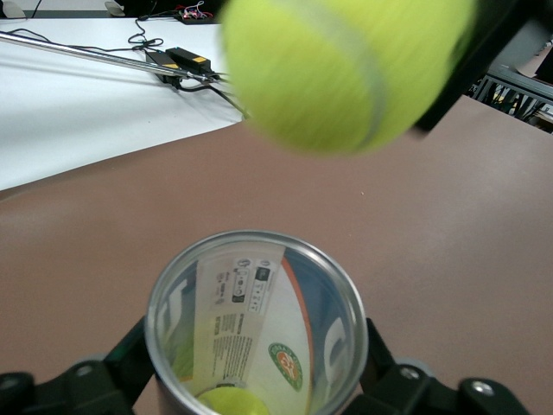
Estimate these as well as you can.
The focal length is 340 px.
In the left-right direction, the tennis ball near (x=333, y=75) is displaced from the claw by 1.2in right.
The scene depth at the can near (x=256, y=316) is 7.0in.
Per the wrist feed, pointing the jaws at the tennis ball near (x=333, y=75) needs a move up.
In the eye-in-hand camera, the up/down gap between the gripper's aim and the can near (x=256, y=316) is 0.2in up.
